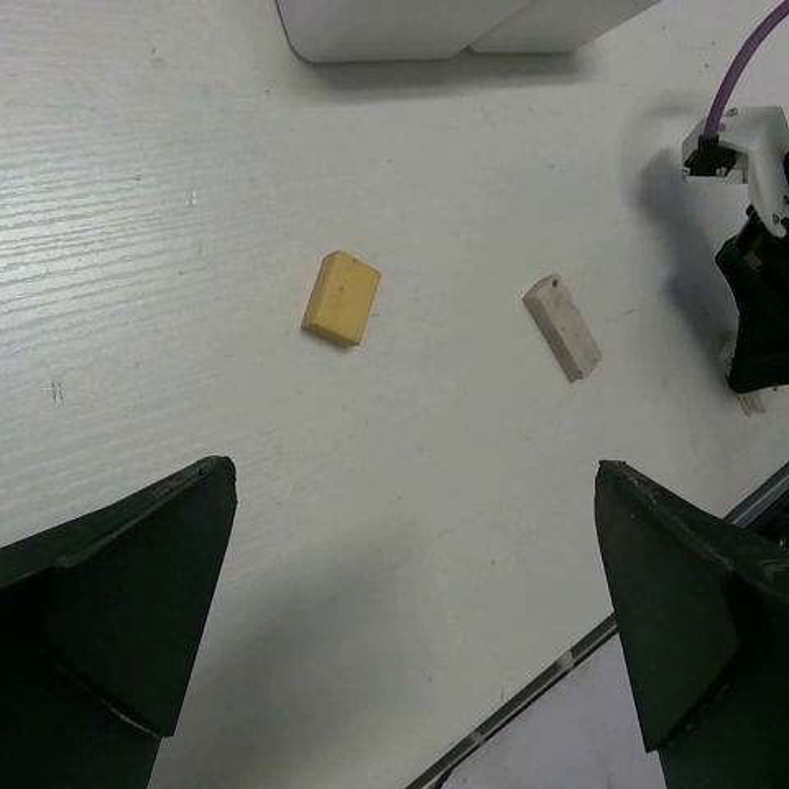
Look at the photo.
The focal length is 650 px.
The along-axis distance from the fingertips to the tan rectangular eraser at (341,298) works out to 11.0 centimetres.
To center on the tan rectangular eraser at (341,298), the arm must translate left.
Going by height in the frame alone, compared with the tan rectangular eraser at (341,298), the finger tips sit lower.
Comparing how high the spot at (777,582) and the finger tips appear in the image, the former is lower.
